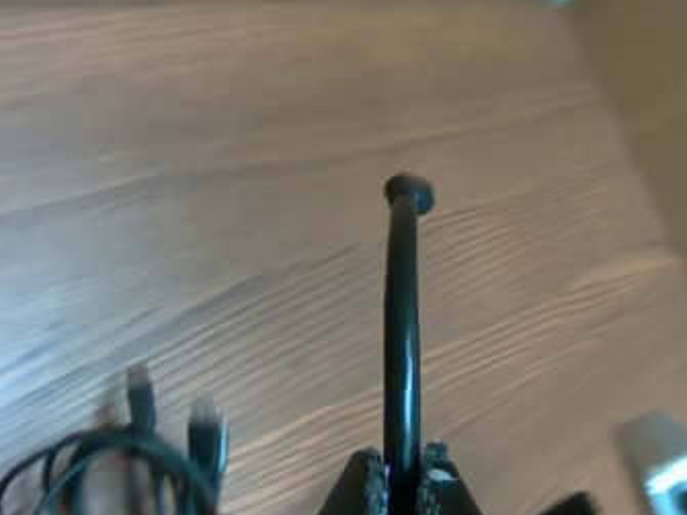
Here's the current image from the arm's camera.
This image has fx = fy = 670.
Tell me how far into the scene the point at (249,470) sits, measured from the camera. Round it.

51 centimetres.

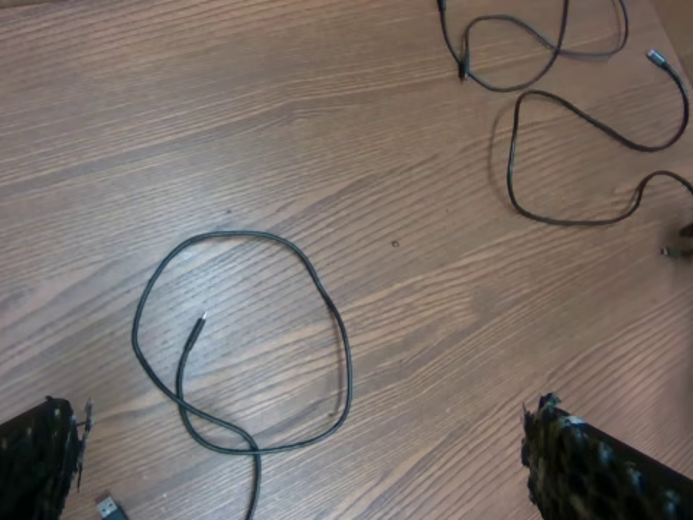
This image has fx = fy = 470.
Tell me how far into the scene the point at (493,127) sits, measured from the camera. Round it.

60 centimetres.

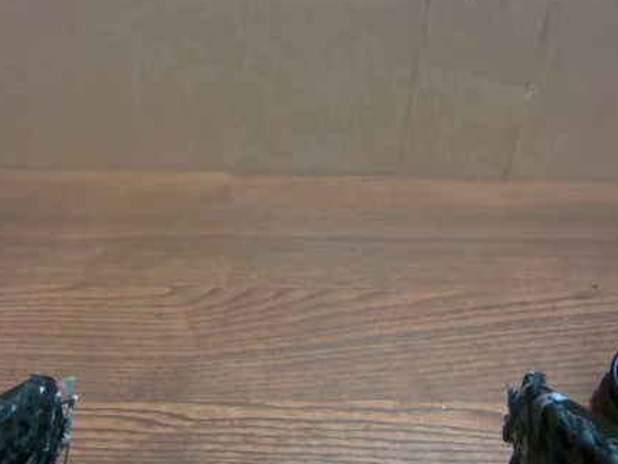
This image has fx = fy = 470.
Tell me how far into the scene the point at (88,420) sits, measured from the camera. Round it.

28 centimetres.

